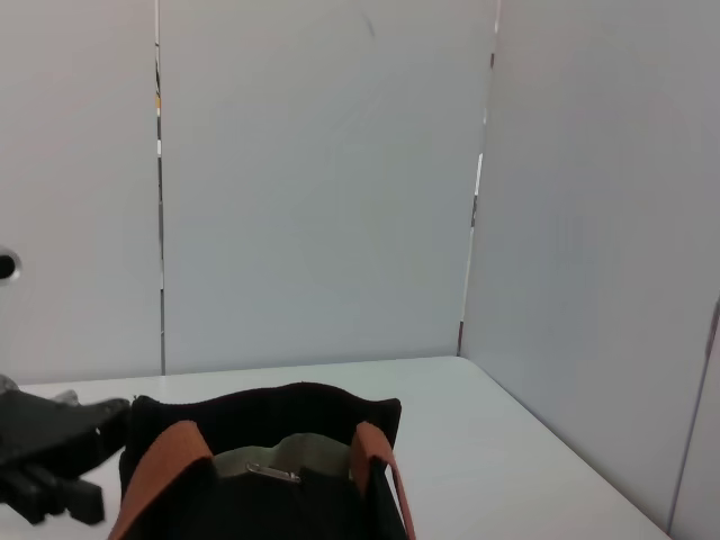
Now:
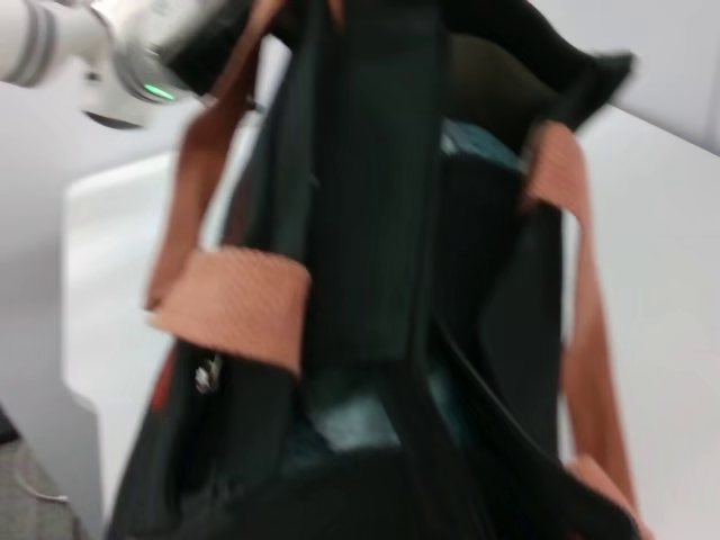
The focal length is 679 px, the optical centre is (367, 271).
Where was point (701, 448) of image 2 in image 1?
out of view
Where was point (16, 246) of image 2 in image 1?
out of view
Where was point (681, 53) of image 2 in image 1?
[662, 431]
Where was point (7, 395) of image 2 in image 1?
out of view
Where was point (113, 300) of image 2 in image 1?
out of view
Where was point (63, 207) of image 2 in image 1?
out of view
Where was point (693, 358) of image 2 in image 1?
out of view
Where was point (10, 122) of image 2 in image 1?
out of view
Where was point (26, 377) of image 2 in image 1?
out of view
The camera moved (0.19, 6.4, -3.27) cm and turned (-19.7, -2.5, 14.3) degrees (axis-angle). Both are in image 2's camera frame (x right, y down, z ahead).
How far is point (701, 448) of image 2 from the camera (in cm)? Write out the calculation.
Match in image 1: out of view, so can't triangulate
Depth by eye ≈ 39.4 cm
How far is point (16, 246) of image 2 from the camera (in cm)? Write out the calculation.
Match in image 1: out of view, so can't triangulate
Depth by eye ≈ 86.0 cm
